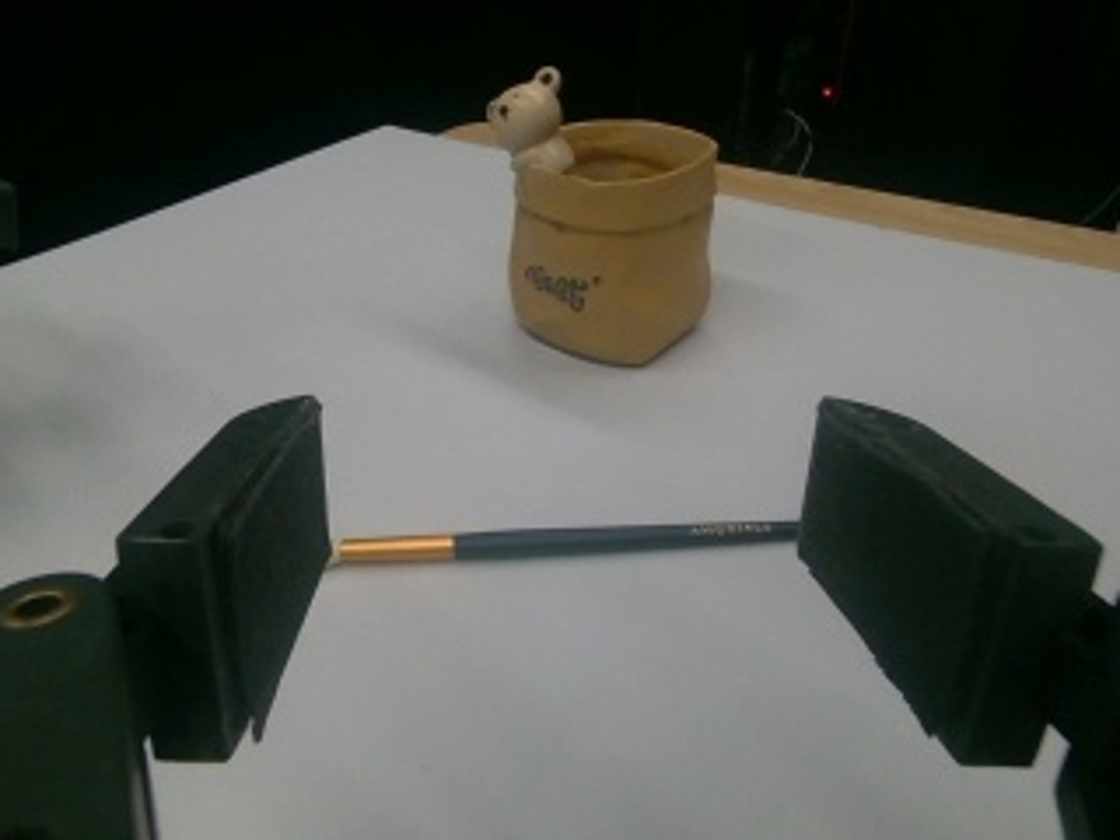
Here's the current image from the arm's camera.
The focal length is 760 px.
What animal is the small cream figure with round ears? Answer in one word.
Bear
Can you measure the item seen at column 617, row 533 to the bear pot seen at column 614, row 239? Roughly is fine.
11 cm
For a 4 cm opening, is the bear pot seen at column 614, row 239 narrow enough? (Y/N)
N
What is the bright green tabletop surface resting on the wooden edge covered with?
The surface is white, not green.
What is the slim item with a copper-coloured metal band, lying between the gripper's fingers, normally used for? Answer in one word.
Brushing
